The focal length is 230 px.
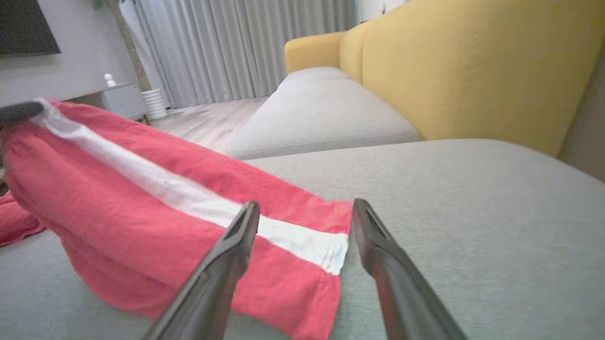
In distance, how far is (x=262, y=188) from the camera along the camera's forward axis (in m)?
0.25

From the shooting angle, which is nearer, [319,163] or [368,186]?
[368,186]

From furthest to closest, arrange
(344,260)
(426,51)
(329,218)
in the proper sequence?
(426,51) > (329,218) > (344,260)

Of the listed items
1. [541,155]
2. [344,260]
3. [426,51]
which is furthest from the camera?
[426,51]

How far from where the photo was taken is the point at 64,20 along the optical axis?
6.792 feet

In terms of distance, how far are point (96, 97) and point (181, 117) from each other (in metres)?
0.89

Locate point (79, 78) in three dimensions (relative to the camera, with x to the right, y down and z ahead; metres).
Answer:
(-2.232, -1.104, 2.223)

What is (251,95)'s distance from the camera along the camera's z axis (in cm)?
351.8

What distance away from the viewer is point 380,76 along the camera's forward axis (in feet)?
3.45

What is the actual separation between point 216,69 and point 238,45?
0.47m

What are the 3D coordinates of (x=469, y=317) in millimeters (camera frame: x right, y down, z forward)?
(118, 91, 161)

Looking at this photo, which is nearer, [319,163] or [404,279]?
[404,279]

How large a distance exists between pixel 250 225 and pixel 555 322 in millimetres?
217

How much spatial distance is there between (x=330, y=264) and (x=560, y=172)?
365mm

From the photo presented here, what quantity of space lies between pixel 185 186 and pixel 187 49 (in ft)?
12.80

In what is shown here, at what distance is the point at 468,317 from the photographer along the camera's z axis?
0.16m

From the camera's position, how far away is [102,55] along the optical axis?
2488mm

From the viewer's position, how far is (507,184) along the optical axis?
0.28 meters

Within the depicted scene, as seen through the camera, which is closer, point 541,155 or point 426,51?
point 541,155

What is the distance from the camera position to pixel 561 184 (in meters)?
0.28

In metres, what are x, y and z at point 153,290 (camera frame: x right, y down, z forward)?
(-0.120, 0.082, 0.185)

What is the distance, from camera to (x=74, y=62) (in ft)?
7.12

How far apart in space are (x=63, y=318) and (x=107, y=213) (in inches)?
4.73
